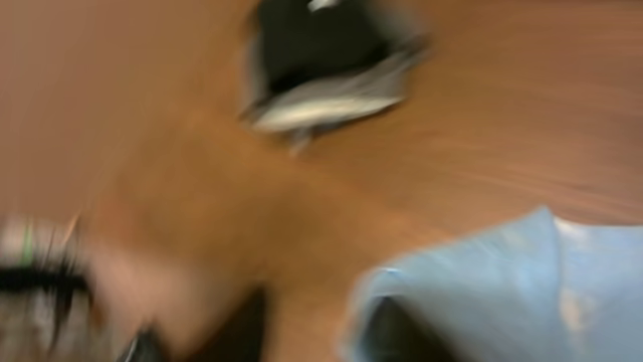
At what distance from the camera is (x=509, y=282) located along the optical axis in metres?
0.342

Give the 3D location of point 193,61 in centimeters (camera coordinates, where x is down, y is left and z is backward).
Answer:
(-31.2, 33.1, -85.9)

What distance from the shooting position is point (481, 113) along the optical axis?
0.433m

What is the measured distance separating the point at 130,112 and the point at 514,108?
33.00 inches

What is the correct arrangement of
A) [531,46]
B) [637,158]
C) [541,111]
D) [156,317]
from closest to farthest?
[637,158] < [541,111] < [531,46] < [156,317]

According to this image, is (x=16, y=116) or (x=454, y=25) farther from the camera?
(x=16, y=116)

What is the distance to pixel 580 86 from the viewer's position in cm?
38.8

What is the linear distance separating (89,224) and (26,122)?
26.2 cm

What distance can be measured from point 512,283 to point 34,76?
3.086ft

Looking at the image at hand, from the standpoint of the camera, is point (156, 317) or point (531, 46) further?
point (156, 317)

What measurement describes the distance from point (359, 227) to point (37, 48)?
0.757 metres

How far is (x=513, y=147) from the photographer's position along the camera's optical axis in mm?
395

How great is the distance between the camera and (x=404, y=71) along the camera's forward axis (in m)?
0.522

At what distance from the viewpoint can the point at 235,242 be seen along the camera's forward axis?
0.543m

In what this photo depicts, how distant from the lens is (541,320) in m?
0.317

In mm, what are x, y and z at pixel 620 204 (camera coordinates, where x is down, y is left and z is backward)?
(25, -304, -325)

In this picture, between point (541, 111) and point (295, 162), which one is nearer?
point (541, 111)

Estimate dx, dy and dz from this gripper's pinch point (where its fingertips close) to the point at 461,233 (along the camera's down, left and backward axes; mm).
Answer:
(29, -169, -289)

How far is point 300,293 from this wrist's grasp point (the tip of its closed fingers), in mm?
377

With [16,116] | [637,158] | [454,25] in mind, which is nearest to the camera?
[637,158]

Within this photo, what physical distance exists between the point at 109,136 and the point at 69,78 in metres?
0.150

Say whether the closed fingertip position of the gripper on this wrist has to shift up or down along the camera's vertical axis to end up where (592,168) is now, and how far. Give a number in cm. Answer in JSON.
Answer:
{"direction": "up", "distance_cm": 4.7}

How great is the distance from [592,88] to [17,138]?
1042 millimetres

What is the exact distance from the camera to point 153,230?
659mm

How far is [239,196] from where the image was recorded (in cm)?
58.2

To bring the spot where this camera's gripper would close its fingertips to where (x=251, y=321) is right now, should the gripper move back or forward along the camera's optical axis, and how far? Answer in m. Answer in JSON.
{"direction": "back", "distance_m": 0.027}

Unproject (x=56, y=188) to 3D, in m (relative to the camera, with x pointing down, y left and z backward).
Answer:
(0.022, 0.642, -0.791)
